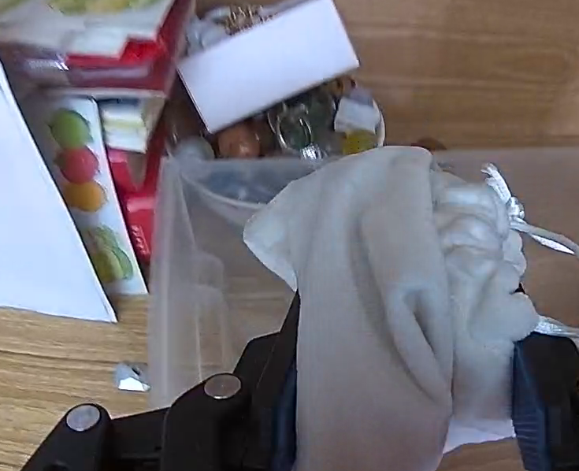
Relative to the camera, is the spot at pixel (406, 22) nearer than the spot at pixel (313, 273)?
=> Nope
Depth of the spot at pixel (70, 396) from the viewer, in centimetres? Round it.
=> I'd estimate 20 cm.
What is the range offset of the spot at pixel (360, 122) behind the spot at pixel (506, 346), in centimetres? Round it.
=> Just about 14 cm.
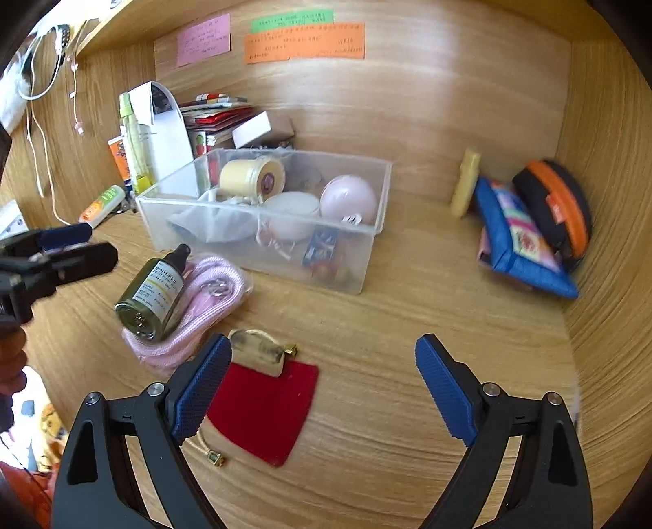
Relative to the camera, is the spot at pixel (511, 381) nearer than the spot at pixel (414, 264)?
=> Yep
Depth of the spot at pixel (512, 358) from the viewer, in centimetres? Round it.
=> I'd estimate 16 cm.
